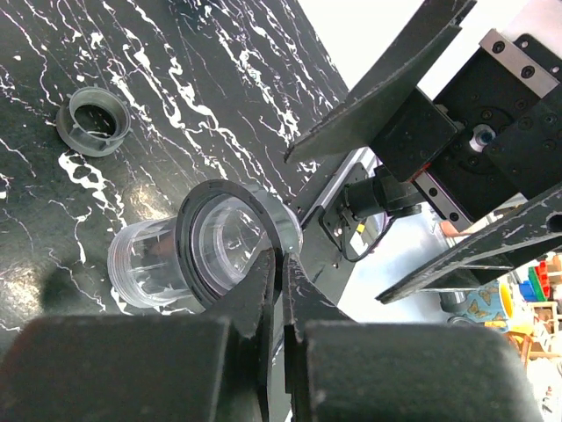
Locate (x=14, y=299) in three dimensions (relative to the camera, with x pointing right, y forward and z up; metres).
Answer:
(-0.200, 0.253, -0.063)

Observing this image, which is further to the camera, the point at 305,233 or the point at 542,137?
the point at 305,233

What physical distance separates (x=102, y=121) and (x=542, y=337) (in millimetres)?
4040

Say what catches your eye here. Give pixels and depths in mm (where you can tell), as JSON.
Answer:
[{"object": "clear fitting", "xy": [145, 265]}, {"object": "tabletop", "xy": [176, 79], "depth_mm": 412}, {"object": "loose grey ring", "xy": [75, 132]}]

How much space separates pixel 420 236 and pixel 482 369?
2.694ft

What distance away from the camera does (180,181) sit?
1.249 ft

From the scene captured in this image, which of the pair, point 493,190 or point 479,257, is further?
point 493,190

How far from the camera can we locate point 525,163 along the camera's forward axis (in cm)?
17.1

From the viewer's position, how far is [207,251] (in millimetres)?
175

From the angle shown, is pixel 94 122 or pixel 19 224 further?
pixel 94 122

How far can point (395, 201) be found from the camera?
509mm

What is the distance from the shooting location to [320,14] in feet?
2.328

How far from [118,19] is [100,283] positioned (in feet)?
0.943

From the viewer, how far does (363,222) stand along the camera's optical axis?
62.5 centimetres

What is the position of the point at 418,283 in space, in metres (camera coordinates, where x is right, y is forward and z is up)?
(0.061, 0.153, -0.031)

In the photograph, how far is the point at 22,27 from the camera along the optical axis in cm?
30.4

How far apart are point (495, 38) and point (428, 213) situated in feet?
2.453

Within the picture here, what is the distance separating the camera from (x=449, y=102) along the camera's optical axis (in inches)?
7.93
